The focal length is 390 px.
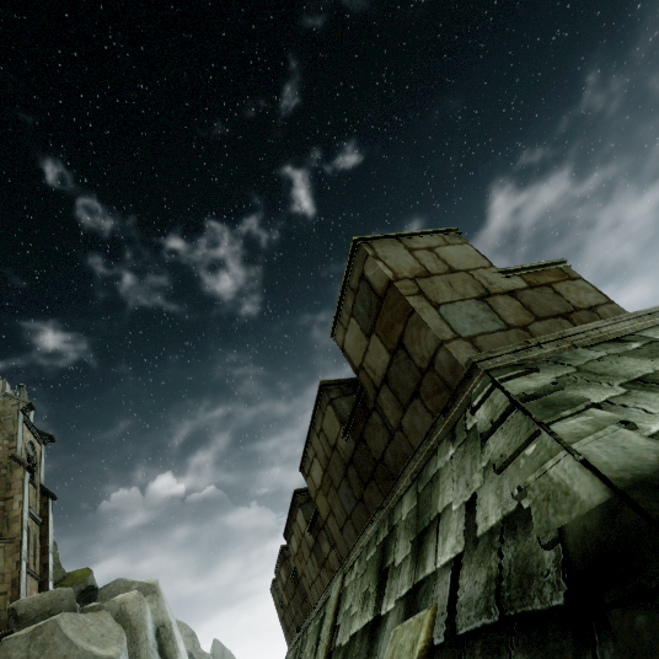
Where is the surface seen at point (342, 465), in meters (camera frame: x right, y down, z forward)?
(0.18, 1.91, 5.38)

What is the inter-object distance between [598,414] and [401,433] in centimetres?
229

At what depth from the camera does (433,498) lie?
275 cm

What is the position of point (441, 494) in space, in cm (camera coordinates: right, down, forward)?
(76, 113, 261)

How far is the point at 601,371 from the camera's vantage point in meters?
2.28

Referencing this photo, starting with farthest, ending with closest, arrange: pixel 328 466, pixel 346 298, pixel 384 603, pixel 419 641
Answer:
pixel 328 466 → pixel 346 298 → pixel 384 603 → pixel 419 641

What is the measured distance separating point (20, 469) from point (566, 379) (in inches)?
1165

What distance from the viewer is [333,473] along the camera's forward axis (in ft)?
18.9

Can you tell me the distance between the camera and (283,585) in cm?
1116

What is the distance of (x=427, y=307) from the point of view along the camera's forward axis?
3.37 m

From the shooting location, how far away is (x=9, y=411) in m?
25.3

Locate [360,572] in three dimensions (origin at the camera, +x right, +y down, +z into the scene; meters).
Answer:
(0.36, 2.80, 4.36)

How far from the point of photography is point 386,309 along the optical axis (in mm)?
3668

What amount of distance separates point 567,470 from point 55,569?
35.0m

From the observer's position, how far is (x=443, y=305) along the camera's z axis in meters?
3.42

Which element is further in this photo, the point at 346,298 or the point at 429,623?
the point at 346,298

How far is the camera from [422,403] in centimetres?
340

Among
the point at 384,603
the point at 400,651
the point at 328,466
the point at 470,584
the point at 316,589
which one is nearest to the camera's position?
the point at 470,584

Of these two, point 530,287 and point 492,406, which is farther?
point 530,287

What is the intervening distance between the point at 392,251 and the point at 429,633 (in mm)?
3072

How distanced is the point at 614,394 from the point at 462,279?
2.01m

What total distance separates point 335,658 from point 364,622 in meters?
1.33

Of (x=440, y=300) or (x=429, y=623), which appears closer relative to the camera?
(x=429, y=623)
